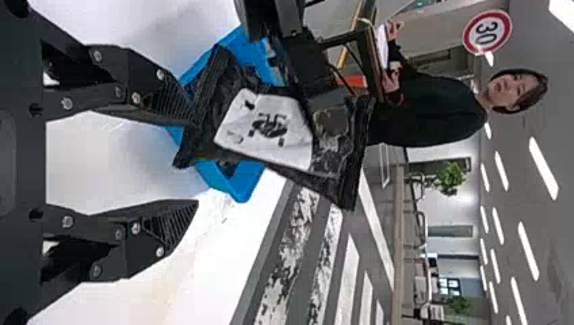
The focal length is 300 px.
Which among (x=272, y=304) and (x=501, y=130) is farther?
(x=501, y=130)

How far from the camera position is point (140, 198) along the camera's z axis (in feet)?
1.401

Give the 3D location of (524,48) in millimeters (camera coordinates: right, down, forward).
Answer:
(4058, -1972, 5076)

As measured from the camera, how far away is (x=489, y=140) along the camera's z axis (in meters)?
7.658

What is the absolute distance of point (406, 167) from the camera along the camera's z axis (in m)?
9.235

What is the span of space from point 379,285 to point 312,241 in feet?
10.091

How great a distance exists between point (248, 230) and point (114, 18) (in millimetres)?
456

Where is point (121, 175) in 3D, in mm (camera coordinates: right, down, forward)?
(-236, 20, 405)

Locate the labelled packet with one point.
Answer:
(267,127)

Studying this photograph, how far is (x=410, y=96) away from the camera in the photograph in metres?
1.455

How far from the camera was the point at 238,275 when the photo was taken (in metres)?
0.606

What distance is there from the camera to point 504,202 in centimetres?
684.6

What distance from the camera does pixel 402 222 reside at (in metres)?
7.790

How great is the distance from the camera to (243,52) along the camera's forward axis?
62.5cm

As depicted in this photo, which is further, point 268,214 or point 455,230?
point 455,230

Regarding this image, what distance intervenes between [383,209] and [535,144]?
9.491ft

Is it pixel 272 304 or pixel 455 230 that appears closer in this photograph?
pixel 272 304

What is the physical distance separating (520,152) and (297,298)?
18.454 ft
